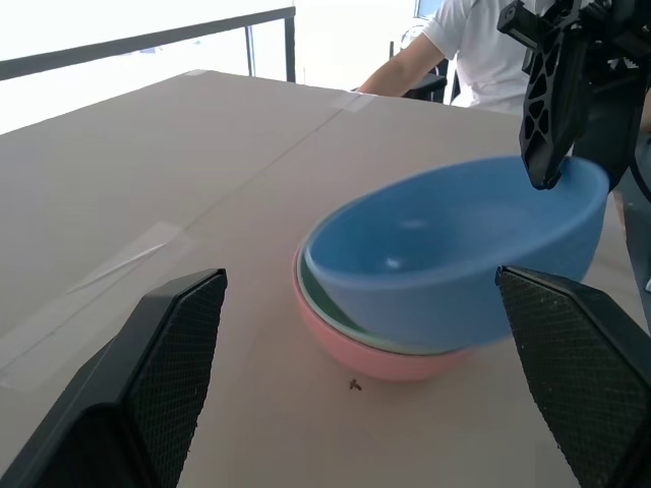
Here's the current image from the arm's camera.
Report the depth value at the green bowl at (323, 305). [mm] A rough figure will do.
Somewhere near 236 millimeters.

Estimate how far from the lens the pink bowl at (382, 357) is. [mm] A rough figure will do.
Depth: 221 millimeters.

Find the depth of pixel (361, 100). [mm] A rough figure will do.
Somewhere near 772 millimeters.

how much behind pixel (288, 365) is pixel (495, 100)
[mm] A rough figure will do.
The gap is 648 millimeters.

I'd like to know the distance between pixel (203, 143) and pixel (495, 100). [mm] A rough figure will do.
That's roughly 691 millimeters.

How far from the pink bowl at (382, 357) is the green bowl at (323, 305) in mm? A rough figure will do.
~45 millimeters

